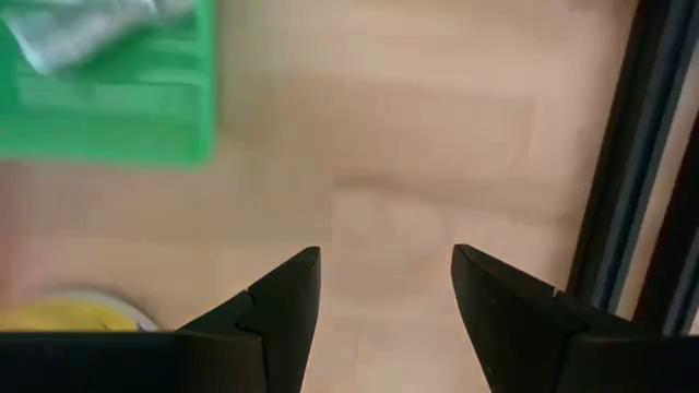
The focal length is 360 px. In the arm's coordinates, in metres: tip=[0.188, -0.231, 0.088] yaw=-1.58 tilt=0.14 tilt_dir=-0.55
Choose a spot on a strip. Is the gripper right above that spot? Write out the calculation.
Strip: at (83, 26)
Where the gripper would land: (357, 193)
Offset right in the picture ≈ -0.126 m
Offset up in the picture ≈ 0.081 m
Picture right, in the arm's axes = (cos(yaw), sin(yaw)) = (cos(-1.58), sin(-1.58)) = (-0.009, -1.000)
Picture up, in the arm's axes = (-sin(yaw), cos(yaw)) = (1.000, -0.009)
Move = offset right × picture right + offset up × picture up = -0.126 × (-0.009, -1.000) + 0.081 × (1.000, -0.009) = (0.082, 0.125) m
Target = tip + move = (0.188, -0.231) + (0.082, 0.125) = (0.270, -0.106) m
Distance to move = √(0.082² + 0.125²) = 0.149 m
Lined up (within 0.02 m)? 0.149 ≥ 0.02, so no
